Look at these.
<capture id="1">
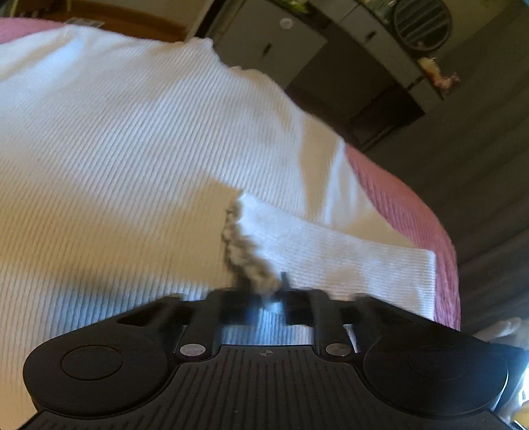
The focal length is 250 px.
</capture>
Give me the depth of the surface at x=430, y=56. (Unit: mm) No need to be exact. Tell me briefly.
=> I'd say 1069 mm.
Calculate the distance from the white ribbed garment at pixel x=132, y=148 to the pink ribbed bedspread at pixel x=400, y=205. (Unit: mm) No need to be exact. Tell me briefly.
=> I get 399 mm.
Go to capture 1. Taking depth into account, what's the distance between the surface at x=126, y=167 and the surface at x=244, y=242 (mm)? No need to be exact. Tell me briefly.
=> That's roughly 86 mm.
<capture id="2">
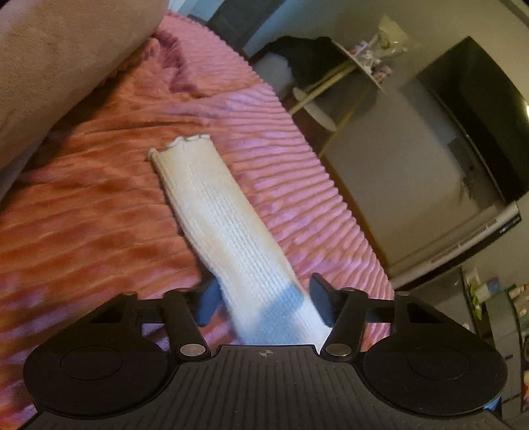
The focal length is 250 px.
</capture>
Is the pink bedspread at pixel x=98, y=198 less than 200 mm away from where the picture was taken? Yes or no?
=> yes
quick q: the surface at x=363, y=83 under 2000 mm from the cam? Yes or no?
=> yes
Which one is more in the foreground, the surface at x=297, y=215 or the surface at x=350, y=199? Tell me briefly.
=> The closer one is the surface at x=297, y=215.
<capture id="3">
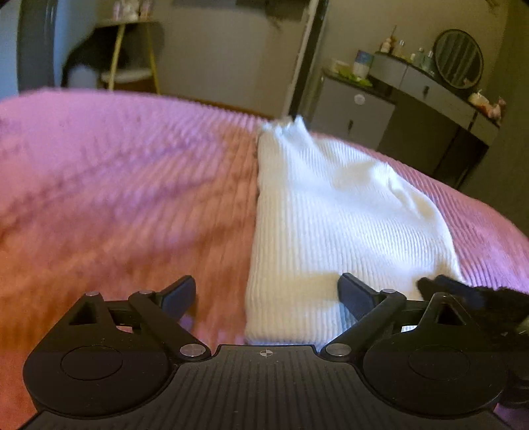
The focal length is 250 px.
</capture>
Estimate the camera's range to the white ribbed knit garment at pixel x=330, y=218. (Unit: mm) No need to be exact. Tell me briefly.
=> Around 179 mm.
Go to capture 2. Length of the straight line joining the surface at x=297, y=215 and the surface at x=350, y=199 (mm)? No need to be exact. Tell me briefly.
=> roughly 1491 mm
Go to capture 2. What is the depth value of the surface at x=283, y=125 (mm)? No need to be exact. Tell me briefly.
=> 341 mm.
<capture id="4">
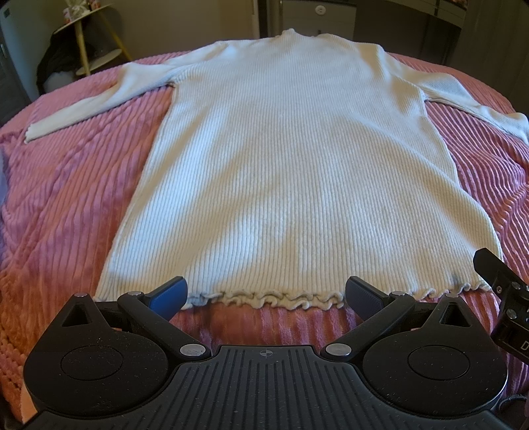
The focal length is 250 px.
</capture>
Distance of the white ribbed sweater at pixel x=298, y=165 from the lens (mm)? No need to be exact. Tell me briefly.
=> About 230 mm.
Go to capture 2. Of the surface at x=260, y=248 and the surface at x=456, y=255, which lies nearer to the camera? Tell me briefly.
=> The surface at x=260, y=248 is nearer the lens.
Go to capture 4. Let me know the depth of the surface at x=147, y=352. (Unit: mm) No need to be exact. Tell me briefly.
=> About 57 mm.
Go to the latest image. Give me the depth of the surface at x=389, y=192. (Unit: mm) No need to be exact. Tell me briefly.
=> Its depth is about 212 mm.
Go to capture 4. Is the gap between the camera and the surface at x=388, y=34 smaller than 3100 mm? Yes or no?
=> yes
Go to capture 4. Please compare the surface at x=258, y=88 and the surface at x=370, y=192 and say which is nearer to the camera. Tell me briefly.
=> The surface at x=370, y=192 is closest.
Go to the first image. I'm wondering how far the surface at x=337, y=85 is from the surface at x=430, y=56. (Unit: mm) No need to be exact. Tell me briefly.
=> ~705 mm
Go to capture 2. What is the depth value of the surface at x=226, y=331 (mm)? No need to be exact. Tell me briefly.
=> Around 145 mm.
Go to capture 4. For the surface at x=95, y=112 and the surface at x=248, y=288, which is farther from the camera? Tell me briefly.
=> That's the surface at x=95, y=112.
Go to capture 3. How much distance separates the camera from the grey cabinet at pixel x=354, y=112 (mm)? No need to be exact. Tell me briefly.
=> Its depth is about 1151 mm.
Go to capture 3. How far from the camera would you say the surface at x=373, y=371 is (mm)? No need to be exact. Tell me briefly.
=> Looks like 50 mm.
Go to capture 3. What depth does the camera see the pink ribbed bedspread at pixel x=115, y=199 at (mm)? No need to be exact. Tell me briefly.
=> 207 mm, roughly.
